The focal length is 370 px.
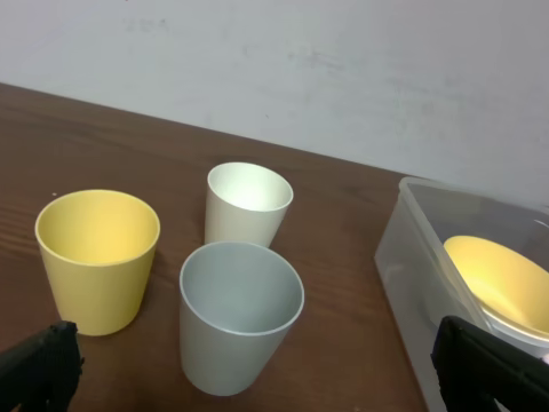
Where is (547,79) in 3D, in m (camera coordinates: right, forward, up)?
(0.395, 0.563, 0.184)

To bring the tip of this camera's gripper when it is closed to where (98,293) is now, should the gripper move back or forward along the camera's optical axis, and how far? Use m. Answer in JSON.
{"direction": "forward", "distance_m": 0.127}

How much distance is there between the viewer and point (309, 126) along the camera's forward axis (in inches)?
23.48

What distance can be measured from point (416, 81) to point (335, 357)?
432 millimetres

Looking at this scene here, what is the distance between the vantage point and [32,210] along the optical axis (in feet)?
1.128

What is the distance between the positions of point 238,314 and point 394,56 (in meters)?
0.440

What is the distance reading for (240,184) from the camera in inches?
13.65

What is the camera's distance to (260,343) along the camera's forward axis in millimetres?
203

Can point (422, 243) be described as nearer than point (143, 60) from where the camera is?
Yes

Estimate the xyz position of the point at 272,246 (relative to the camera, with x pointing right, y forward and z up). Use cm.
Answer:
(-0.3, 39.6, -4.3)

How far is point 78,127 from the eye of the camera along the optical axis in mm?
498

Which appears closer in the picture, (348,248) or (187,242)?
(187,242)

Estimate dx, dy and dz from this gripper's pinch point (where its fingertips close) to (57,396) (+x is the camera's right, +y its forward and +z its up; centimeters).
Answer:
(-4.3, -1.3, -1.0)

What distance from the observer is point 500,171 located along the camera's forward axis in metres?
0.645

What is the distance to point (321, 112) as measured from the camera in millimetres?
584

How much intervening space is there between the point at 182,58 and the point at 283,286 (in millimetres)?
420

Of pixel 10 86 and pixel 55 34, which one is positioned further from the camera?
pixel 10 86

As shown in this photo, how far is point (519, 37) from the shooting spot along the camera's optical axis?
0.531 metres

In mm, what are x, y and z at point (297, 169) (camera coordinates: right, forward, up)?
(34, 558, 53)

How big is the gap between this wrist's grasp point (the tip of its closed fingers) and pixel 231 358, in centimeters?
12.9

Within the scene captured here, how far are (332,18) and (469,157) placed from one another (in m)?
0.321

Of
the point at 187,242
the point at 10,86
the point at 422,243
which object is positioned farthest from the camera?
the point at 10,86

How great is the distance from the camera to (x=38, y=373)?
0.247 feet

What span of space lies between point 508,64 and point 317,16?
284 mm

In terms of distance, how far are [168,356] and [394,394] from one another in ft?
0.565

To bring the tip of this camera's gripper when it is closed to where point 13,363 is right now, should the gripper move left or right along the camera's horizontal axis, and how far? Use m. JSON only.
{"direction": "left", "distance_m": 0.043}

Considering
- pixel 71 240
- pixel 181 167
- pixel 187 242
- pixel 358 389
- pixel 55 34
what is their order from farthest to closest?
pixel 55 34, pixel 181 167, pixel 187 242, pixel 358 389, pixel 71 240
